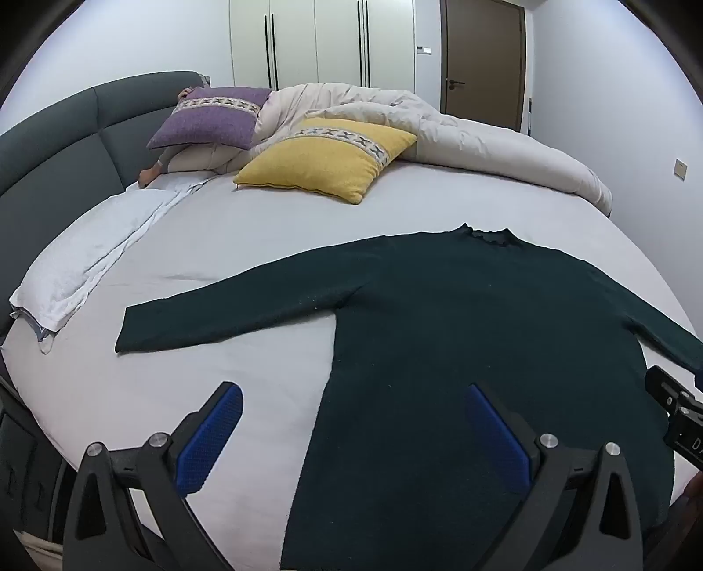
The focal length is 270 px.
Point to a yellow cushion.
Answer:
[325, 156]

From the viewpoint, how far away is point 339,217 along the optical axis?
526mm

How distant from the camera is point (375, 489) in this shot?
179 millimetres

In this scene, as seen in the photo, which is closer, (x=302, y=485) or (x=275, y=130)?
(x=302, y=485)

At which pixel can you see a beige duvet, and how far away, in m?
[462,132], 0.691 m

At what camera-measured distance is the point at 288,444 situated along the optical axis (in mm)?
217

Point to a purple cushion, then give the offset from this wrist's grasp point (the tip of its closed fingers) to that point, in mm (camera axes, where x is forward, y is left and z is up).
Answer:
[207,117], offset (563, 515, 700)

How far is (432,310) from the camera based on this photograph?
1.032ft

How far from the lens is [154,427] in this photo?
0.216 m

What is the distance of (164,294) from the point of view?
380mm

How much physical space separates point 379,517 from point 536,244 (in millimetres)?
529

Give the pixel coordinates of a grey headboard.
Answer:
[57, 145]

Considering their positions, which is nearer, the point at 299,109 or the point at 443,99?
the point at 299,109

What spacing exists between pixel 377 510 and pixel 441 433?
0.088m

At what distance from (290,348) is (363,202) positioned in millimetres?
406

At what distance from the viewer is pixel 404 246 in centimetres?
41.6

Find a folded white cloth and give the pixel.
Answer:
(88, 264)

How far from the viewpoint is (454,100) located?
188.4cm

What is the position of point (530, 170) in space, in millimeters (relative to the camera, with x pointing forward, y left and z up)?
(664, -593, 435)

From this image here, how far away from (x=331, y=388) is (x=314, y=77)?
2.299 metres

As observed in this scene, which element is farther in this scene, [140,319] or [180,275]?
[180,275]

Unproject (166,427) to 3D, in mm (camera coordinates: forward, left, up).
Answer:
(218, 199, -136)
